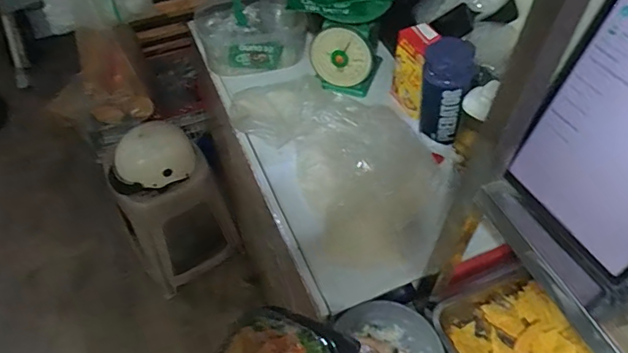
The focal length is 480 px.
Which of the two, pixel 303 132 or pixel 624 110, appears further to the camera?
pixel 303 132

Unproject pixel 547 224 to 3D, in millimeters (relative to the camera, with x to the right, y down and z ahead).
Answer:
(248, 51, 514)

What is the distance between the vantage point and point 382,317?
0.795 m

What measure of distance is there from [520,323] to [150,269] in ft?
4.147

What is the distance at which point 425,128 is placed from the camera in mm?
982

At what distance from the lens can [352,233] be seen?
79.1 centimetres

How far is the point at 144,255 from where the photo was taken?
1.727 m

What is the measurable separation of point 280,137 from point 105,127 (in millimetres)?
1177

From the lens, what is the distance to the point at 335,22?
3.292 feet

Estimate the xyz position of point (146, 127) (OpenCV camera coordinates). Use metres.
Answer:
(-0.483, -0.143, 1.400)

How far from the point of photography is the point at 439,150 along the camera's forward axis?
94.3 centimetres

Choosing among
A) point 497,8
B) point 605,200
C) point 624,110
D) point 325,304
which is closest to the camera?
point 624,110

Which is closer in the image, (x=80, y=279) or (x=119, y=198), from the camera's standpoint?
(x=119, y=198)

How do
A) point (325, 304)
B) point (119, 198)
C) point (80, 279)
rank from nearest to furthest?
point (325, 304), point (119, 198), point (80, 279)

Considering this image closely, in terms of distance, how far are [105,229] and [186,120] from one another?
0.587m

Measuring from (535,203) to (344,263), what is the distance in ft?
1.160

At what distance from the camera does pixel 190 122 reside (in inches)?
83.78

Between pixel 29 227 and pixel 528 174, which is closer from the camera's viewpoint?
pixel 528 174

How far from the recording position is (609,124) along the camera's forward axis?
1.413 feet

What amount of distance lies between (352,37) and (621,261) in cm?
71.9

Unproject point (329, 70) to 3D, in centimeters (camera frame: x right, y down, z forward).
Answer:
(3.6, -24.2, 110.0)

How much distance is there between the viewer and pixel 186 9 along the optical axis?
152.7 cm

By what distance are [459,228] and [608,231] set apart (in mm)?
191
